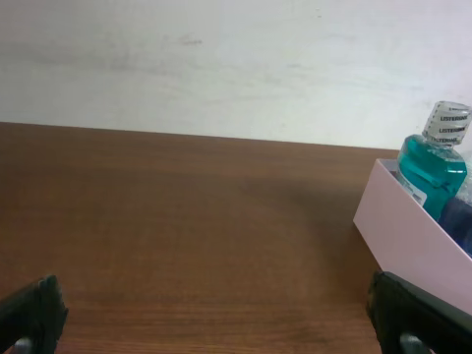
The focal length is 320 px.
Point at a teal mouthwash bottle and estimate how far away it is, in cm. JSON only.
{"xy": [432, 166], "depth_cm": 30.1}
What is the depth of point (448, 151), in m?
0.300
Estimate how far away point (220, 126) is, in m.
0.630
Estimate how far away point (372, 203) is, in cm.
38.3
